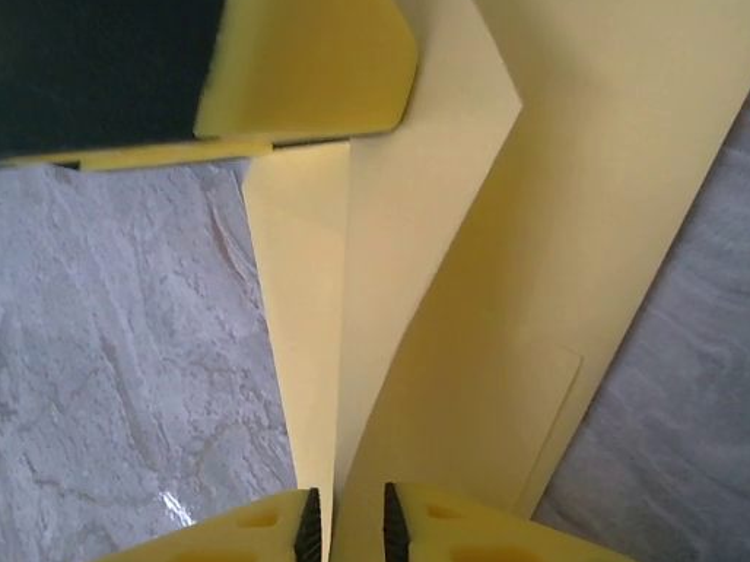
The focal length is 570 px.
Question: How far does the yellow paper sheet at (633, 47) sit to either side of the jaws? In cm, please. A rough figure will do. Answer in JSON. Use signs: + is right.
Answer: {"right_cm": 4}

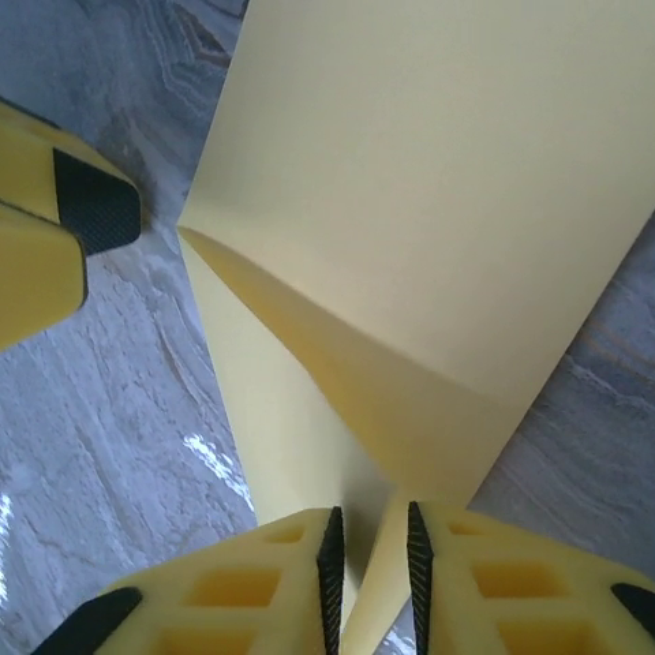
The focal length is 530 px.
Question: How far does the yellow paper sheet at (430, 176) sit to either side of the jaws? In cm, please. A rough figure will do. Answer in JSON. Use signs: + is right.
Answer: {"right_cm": 1}

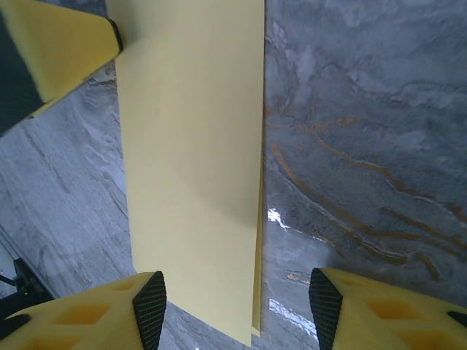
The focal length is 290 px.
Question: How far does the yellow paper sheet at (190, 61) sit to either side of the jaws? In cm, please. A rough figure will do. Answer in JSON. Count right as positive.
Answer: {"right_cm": -2}

